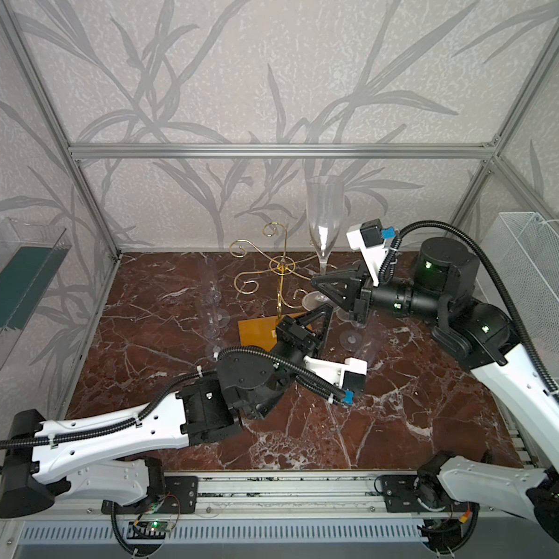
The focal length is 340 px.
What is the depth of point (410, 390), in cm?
90.9
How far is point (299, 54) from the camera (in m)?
0.81
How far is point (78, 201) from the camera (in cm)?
105.9
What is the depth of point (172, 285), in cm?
114.2
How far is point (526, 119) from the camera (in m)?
0.88
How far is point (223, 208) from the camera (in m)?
1.15
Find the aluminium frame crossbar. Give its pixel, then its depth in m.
(473, 150), 0.960 m
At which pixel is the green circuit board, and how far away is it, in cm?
(161, 526), 71.5 cm
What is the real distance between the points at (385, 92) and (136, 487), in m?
1.03
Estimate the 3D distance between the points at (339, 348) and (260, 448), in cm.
35.2
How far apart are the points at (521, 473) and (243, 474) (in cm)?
52.5
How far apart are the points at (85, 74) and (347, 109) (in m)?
0.66
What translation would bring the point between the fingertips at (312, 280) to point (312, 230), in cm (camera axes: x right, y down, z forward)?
-0.8, -7.7, -5.1
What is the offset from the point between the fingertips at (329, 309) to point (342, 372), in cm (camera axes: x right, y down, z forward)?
0.3, 8.4, -8.2
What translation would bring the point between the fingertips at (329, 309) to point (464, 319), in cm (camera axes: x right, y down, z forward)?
15.4, 0.4, -12.1
